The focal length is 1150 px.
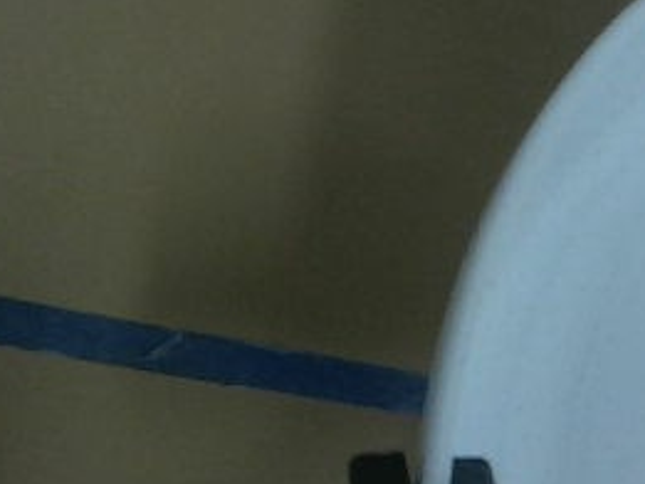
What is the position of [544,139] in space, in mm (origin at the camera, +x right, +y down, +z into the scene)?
(37, -17, 192)

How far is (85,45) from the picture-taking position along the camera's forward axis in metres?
0.236

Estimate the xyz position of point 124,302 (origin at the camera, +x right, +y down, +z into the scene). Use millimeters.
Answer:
(-42, 13, 248)

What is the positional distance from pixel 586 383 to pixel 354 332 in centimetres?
7.1

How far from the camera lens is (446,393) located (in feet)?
0.578

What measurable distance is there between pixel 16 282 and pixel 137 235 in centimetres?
2.6

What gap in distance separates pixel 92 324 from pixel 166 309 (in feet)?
0.052

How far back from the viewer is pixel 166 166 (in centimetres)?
24.5

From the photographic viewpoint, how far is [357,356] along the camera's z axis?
0.871 ft

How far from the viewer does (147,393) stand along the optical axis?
25.3 cm

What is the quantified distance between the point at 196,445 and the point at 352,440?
3.6cm

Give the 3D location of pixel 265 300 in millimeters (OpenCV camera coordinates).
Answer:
(-13, 13, 257)

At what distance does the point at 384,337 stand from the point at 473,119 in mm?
54

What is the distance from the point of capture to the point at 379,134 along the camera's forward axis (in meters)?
0.258

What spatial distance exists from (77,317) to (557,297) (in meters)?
0.102

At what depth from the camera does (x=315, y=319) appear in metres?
0.261

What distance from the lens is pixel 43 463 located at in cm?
24.9

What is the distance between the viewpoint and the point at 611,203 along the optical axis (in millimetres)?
207
